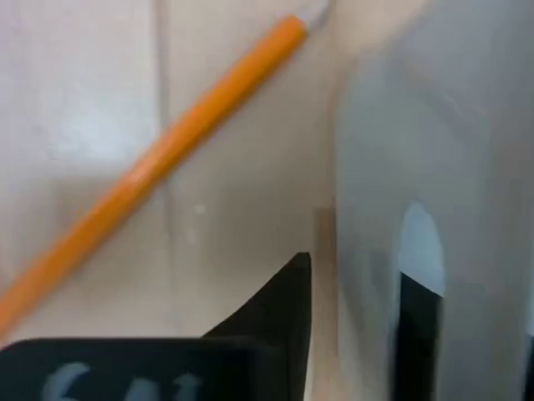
> how much sideways and how much vertical for the gripper to target the orange pencil at (57, 262)
Answer in inches.
2.9 to the left; 0.3 up
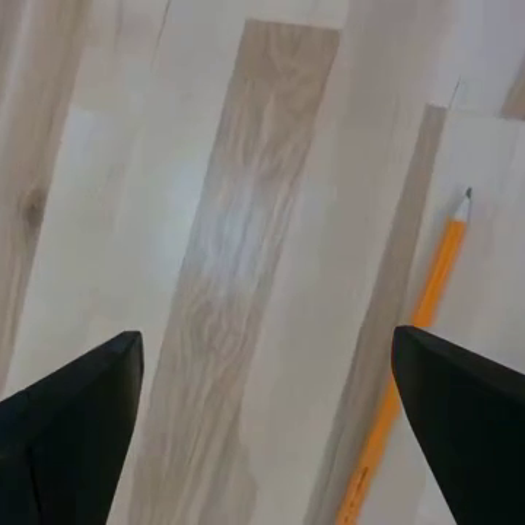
> how much sideways and how much vertical for the gripper to target the orange pencil at (372, 451)
Answer in inches.
2.2 to the right; 3.6 down
